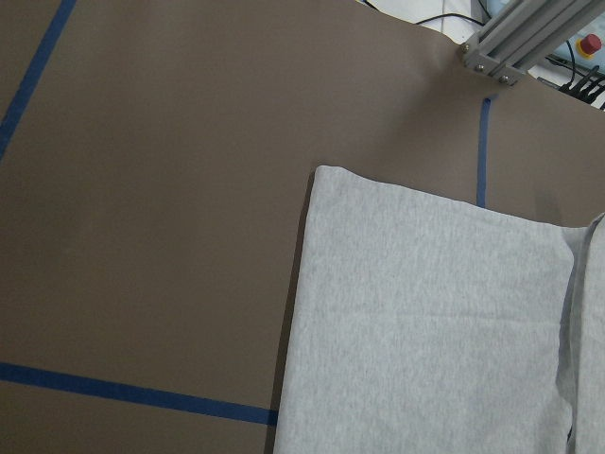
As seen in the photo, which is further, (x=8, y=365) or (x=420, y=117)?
(x=420, y=117)

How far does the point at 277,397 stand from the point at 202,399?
0.172 feet

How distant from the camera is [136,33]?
35.9cm

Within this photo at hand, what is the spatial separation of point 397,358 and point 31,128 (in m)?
0.322

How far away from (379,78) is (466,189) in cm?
13.7

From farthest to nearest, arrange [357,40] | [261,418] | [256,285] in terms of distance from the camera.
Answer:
1. [357,40]
2. [256,285]
3. [261,418]

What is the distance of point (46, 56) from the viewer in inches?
12.98

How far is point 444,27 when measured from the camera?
641mm

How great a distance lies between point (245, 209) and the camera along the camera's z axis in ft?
1.133

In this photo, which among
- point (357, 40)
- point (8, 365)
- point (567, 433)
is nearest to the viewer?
point (8, 365)

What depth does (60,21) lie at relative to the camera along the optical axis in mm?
341

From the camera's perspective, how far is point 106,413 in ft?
0.905

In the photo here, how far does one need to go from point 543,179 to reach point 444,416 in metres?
0.271

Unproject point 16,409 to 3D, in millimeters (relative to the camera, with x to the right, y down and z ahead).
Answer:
(-172, 108, 262)

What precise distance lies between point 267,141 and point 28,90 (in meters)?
0.179

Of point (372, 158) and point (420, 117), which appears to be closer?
point (372, 158)

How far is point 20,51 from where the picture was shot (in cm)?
32.4

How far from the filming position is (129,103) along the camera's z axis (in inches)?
13.39

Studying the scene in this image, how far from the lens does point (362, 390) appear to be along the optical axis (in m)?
0.331

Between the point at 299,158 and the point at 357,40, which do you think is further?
the point at 357,40

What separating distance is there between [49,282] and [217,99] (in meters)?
0.188

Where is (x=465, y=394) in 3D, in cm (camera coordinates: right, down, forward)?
(13.3, 13.5, 35.9)

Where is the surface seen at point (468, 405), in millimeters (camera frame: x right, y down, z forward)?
(134, 143, 357)
